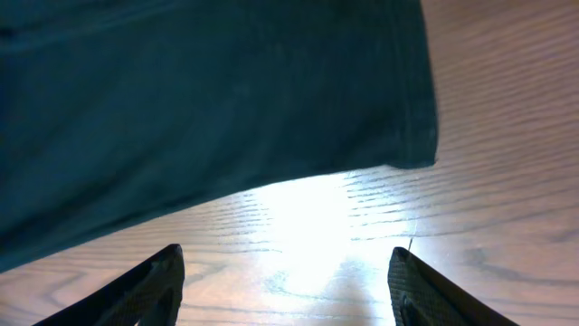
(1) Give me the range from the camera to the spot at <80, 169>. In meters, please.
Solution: About 0.265 meters.
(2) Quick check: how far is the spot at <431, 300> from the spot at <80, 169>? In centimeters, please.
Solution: They're about 29.8 centimeters apart.
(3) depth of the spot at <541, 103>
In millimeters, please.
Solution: Its depth is about 169 millimeters.
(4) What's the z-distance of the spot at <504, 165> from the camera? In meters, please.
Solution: I'd say 0.187 meters.
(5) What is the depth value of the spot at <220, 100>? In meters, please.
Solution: It's 0.213 meters away.
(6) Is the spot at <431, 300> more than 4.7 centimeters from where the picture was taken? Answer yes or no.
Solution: Yes.
